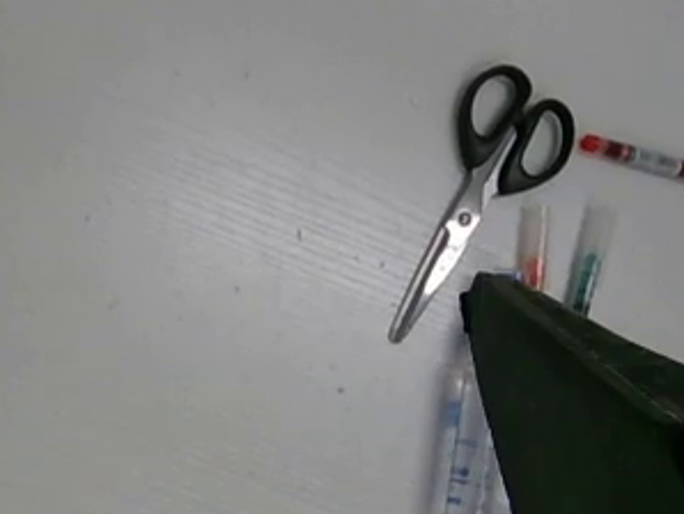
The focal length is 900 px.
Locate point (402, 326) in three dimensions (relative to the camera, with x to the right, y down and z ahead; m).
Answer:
(0.027, 0.032, 0.429)

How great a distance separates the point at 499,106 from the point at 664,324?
5.65 inches

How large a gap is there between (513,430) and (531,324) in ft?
0.059

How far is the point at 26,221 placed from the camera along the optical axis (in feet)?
1.200

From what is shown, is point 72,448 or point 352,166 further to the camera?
point 352,166

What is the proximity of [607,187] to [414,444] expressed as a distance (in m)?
0.177

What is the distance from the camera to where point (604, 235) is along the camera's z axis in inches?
19.15

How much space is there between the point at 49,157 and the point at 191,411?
4.92 inches

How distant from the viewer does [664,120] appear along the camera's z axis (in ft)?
1.695

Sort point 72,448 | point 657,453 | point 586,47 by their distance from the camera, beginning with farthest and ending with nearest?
1. point 586,47
2. point 72,448
3. point 657,453

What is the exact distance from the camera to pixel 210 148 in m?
0.404

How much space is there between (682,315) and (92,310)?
310 millimetres

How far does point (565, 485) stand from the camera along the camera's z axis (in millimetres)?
115

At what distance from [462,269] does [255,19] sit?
0.157 meters

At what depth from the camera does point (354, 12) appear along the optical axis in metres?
0.446

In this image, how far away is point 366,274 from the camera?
1.401ft

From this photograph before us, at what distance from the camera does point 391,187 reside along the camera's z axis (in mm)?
439

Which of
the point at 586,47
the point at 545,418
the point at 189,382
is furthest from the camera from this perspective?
the point at 586,47

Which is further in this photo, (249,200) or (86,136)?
(249,200)

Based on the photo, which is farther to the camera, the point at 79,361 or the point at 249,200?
the point at 249,200

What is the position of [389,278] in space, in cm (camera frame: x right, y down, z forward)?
(2.1, 1.0, 43.1)

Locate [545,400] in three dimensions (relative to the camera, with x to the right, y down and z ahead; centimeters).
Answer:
(2.6, 1.8, 12.1)

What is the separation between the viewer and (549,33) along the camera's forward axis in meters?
0.494
